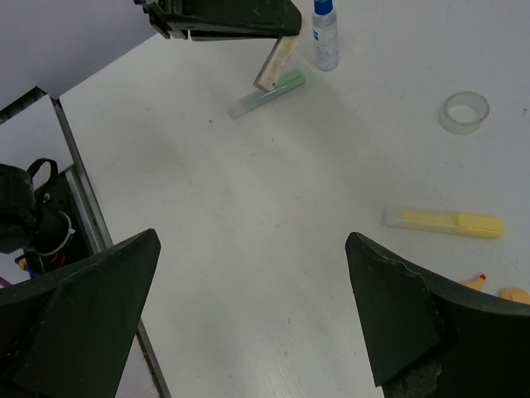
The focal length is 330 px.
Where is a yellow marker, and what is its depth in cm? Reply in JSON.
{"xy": [479, 225], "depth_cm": 33.6}
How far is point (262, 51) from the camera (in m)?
0.519
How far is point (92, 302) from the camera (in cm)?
9.5
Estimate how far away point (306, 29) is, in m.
0.516
